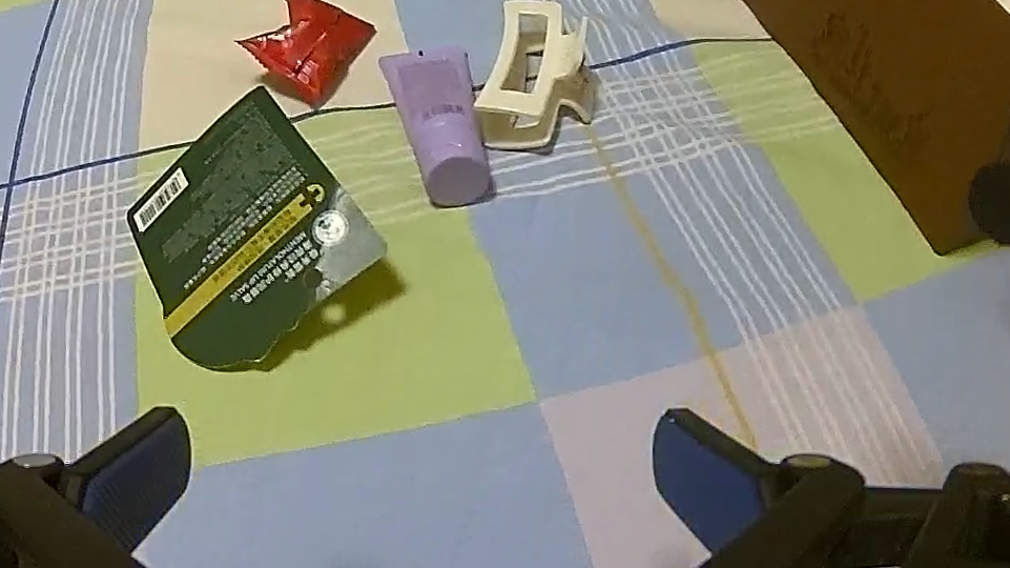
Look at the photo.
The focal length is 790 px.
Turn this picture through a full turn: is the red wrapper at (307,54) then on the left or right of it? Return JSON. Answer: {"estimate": "left"}
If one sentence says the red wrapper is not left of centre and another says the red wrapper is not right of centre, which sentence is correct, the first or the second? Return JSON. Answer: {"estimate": "the second"}
